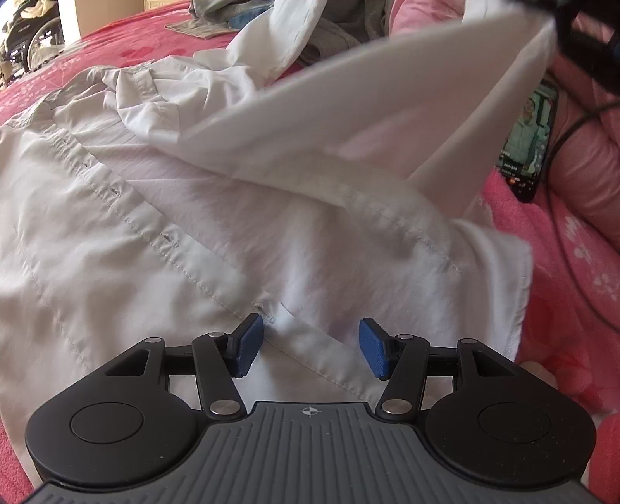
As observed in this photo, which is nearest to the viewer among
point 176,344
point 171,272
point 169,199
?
point 176,344

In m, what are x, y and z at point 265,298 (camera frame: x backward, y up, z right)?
(-0.163, -0.024, -0.026)

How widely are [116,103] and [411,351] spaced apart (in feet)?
1.194

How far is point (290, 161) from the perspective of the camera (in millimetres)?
191

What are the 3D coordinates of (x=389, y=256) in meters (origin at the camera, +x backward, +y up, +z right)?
(-0.185, 0.000, 0.051)

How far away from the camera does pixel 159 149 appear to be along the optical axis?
202 millimetres

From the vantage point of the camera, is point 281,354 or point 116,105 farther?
point 116,105

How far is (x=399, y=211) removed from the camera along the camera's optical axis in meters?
0.187

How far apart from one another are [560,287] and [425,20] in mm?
330

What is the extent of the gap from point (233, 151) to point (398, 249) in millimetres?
131

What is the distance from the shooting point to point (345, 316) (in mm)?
166

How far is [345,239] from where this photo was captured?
188 mm

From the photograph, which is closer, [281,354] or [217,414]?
[217,414]

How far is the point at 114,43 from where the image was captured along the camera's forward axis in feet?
1.238

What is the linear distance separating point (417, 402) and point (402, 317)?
10.6 centimetres

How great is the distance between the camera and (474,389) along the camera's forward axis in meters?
0.064

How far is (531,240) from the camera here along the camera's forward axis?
0.234 metres

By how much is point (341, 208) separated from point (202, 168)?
107mm

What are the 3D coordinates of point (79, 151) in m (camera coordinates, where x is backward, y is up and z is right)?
(-0.202, 0.101, -0.226)

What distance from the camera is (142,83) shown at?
25.4 cm

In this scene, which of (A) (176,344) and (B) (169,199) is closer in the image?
(A) (176,344)

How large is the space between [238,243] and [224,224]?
0.70 inches

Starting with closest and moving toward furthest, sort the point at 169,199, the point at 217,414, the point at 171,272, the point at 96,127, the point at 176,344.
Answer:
the point at 217,414, the point at 176,344, the point at 171,272, the point at 169,199, the point at 96,127
